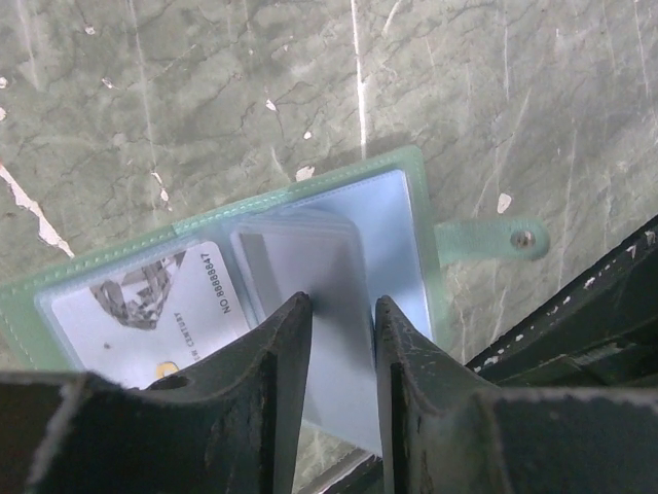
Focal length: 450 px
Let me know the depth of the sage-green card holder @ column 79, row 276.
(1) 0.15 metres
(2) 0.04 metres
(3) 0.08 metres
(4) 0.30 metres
1
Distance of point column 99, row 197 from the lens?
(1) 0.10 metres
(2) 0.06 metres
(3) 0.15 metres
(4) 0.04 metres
3
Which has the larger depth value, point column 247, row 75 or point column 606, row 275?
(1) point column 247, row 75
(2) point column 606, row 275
2
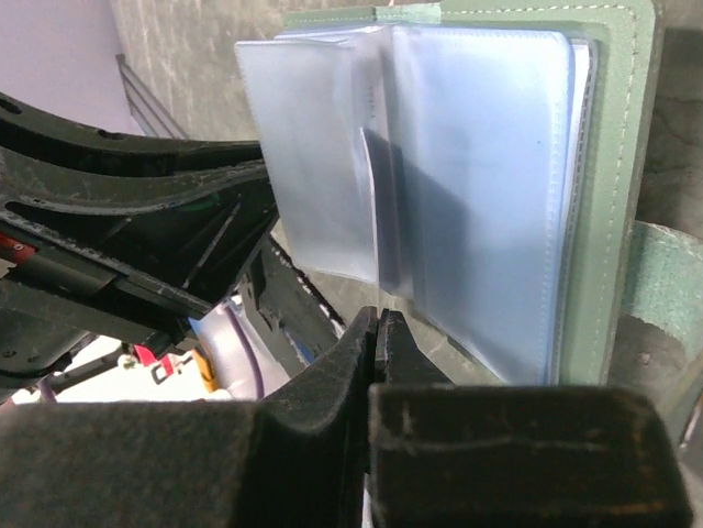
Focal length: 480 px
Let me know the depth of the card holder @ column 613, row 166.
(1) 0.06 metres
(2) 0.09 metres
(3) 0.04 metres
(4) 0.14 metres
2
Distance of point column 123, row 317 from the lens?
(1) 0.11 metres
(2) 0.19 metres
2
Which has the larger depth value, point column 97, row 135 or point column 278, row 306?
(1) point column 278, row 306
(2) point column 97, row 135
1
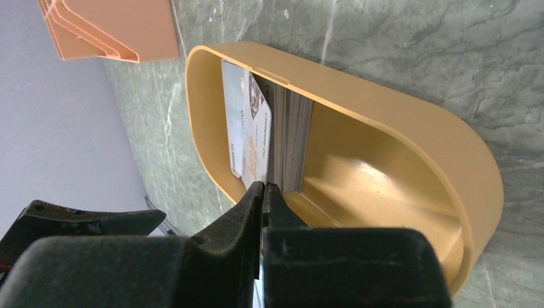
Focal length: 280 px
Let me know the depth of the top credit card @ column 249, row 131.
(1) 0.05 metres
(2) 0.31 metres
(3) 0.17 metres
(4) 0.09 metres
3
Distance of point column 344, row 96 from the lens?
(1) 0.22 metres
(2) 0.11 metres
2
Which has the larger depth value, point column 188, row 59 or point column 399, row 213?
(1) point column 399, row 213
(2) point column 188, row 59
2
